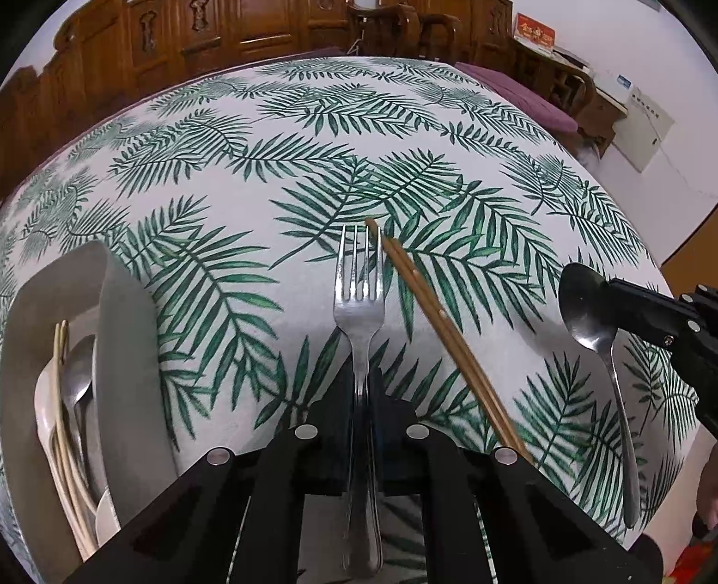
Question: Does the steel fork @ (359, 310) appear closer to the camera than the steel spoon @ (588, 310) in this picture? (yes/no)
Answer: no

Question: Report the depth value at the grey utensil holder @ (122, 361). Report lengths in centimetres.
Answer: 8.9cm

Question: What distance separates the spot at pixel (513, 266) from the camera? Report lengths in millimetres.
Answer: 175mm

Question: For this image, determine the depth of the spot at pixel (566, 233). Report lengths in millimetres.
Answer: 202mm

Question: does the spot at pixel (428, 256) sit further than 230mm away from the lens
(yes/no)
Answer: no

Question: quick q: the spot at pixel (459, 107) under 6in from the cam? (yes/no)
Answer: no

